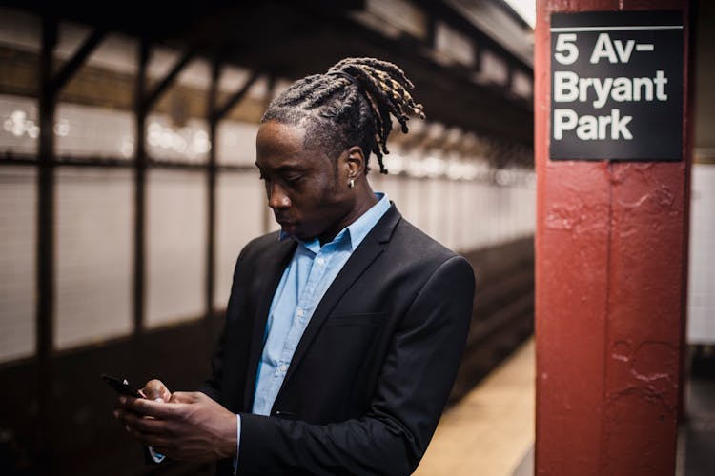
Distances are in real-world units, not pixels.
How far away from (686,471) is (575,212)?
349 centimetres

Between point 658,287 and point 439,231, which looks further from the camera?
point 439,231

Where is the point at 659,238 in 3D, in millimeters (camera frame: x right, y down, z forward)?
(957, 2, 2512)

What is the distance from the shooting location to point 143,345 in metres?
6.65

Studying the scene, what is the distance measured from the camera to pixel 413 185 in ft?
46.8

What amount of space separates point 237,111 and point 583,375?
5892mm

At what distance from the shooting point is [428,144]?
15039mm

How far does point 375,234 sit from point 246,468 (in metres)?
0.59

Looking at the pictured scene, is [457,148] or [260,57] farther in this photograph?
[457,148]

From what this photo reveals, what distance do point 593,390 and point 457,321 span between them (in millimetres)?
1090

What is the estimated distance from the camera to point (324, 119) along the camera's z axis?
5.79 feet

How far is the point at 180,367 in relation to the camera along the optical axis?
23.9 ft

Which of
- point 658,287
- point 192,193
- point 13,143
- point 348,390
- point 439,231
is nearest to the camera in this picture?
point 348,390

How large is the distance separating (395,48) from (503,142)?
49.8ft

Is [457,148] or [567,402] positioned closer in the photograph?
[567,402]

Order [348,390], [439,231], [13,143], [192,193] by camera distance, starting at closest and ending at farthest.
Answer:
1. [348,390]
2. [13,143]
3. [192,193]
4. [439,231]

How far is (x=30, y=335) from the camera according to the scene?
5465 mm

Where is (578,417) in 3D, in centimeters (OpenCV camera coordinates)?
(74, 60, 264)

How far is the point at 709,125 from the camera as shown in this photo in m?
9.73

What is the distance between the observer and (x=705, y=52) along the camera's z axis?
6672mm

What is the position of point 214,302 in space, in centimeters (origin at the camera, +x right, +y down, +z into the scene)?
(-140, 63, 779)

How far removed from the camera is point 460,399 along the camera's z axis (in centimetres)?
767

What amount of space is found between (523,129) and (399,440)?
18.9 meters
